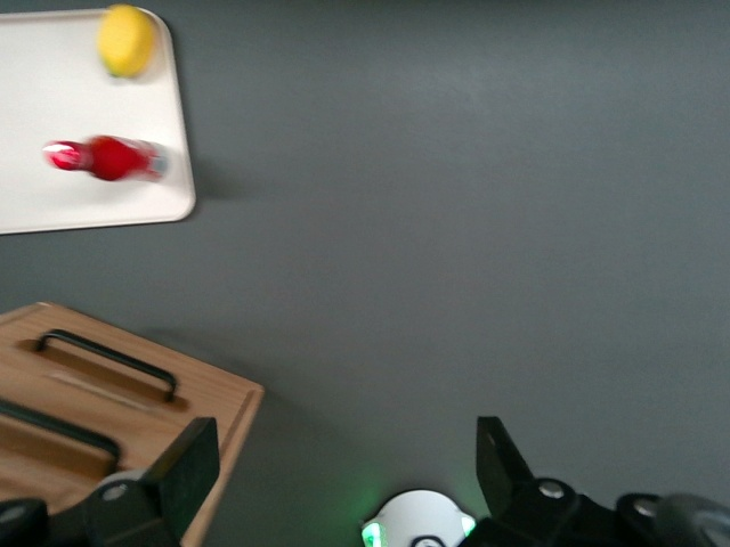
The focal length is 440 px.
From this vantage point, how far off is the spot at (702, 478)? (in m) About 0.742 meters from the camera.
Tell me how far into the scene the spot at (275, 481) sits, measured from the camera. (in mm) I'd estimate 697 millimeters.
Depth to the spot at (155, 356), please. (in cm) Roughly 60.7 centimeters from the viewpoint.
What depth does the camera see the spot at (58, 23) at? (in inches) It's about 21.6 inches away.
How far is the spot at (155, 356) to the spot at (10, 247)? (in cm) approx 24.9 centimeters
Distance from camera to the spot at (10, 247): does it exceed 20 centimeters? yep
